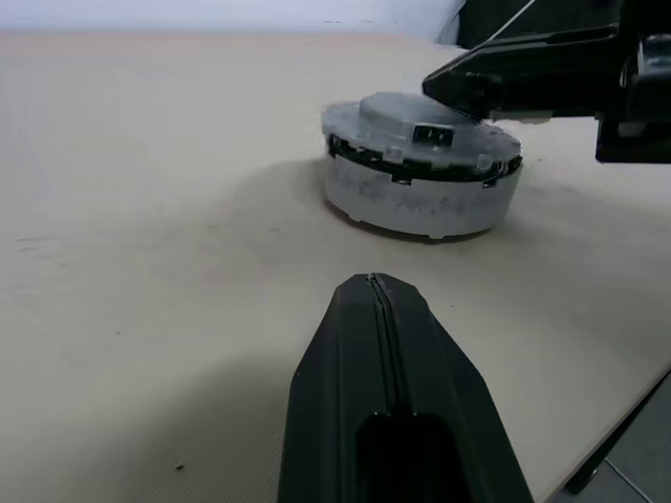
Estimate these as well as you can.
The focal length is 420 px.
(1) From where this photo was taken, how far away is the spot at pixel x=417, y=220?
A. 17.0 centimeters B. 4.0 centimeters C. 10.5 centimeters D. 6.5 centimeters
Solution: A
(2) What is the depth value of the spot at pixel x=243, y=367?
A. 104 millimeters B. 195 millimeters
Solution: A
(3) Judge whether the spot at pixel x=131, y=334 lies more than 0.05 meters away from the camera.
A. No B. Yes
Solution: B
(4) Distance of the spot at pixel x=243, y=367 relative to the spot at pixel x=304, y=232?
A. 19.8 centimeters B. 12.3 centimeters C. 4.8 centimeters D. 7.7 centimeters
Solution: D
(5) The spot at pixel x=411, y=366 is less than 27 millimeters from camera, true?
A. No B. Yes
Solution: A
